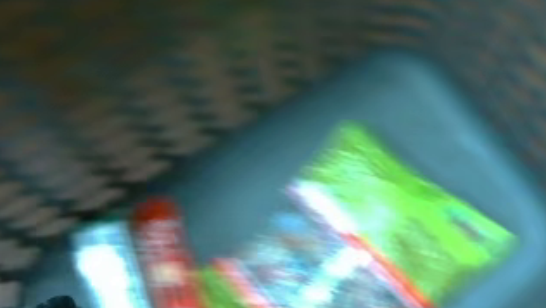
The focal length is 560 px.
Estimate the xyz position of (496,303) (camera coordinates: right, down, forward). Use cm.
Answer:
(15.6, 10.5, 37.6)

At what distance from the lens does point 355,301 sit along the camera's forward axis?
38.7cm

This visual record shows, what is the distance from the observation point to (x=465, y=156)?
415 mm

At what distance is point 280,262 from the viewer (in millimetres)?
402

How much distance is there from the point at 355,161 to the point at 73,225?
20.1 centimetres

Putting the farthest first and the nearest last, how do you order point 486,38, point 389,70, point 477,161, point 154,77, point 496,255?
point 389,70 → point 477,161 → point 496,255 → point 486,38 → point 154,77

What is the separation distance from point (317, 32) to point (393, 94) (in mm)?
91

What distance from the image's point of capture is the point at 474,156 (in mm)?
414

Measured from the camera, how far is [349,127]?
431 mm

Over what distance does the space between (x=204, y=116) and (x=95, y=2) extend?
13.3 centimetres

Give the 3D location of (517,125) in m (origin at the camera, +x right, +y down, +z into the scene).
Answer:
(0.174, -0.020, 0.378)

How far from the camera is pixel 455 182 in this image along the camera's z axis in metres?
0.41

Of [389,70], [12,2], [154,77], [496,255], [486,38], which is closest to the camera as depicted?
[12,2]

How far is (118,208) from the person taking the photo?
422 mm

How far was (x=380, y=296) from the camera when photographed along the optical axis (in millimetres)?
386

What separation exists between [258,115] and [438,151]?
14.0 cm

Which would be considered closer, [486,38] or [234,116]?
[486,38]

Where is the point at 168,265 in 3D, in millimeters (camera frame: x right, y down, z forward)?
(-68, 75, 402)

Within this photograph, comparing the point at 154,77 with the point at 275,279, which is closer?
the point at 154,77

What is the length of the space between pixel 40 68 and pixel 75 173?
0.319 ft

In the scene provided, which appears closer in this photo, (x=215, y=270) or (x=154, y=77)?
(x=154, y=77)

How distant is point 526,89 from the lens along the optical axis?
1.150 feet

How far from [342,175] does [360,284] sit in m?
0.08
